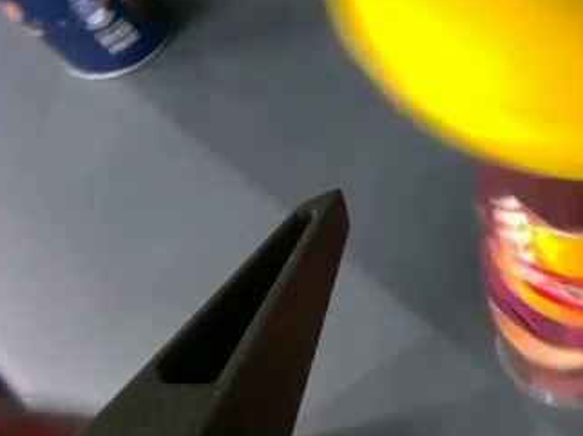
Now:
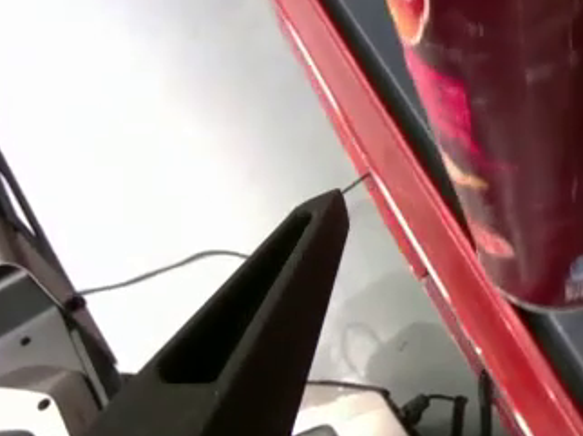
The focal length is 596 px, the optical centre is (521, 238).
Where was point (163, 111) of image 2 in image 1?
out of view
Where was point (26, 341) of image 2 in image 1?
out of view
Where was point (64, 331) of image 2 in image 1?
out of view
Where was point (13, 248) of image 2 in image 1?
out of view
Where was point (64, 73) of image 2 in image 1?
out of view
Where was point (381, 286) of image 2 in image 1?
out of view
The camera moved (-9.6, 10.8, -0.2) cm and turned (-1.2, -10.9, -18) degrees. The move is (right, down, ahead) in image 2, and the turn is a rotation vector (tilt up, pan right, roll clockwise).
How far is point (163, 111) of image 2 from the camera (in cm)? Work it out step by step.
In image 1: out of view, so can't triangulate
Estimated depth: about 139.1 cm
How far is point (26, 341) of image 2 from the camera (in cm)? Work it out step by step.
In image 1: out of view, so can't triangulate
Estimated depth: about 37.9 cm
